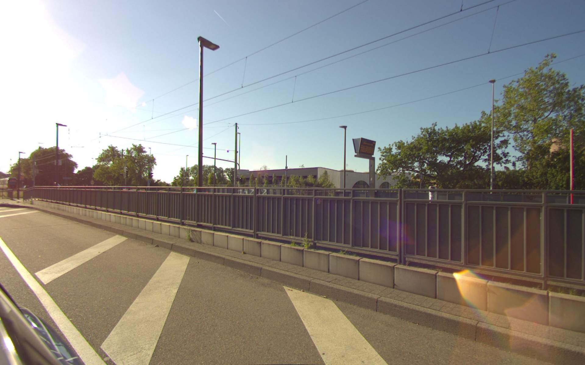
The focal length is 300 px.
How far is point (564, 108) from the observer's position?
20.9m

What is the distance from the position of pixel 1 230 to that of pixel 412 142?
3069 centimetres

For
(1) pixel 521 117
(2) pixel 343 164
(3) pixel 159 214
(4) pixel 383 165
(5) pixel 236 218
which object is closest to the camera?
(5) pixel 236 218

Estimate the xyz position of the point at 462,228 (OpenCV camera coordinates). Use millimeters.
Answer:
(1938, 507, 3366)

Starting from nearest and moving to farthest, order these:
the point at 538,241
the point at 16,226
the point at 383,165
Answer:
1. the point at 538,241
2. the point at 16,226
3. the point at 383,165

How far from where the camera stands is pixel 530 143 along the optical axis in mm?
23117

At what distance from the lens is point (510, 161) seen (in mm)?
28812

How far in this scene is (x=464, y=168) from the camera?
2996cm

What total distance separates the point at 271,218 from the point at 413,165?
2900cm

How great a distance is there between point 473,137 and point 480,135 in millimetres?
640

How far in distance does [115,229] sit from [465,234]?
30.8 ft

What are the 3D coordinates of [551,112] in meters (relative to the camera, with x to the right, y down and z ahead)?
(20.84, -5.27, 24.08)

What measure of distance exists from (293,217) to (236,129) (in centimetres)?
4622

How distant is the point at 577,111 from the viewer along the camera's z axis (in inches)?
975

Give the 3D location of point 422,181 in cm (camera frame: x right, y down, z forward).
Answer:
(1249, -2, 2830)

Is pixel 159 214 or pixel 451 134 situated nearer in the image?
pixel 159 214

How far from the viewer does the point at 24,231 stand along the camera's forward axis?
9.79 m

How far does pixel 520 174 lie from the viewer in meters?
23.8

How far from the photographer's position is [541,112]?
21.5 metres

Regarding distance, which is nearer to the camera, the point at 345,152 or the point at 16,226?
the point at 16,226

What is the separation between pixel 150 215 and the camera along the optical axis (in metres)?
8.89

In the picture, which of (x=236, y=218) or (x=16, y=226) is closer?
(x=236, y=218)

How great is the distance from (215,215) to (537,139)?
25.2m
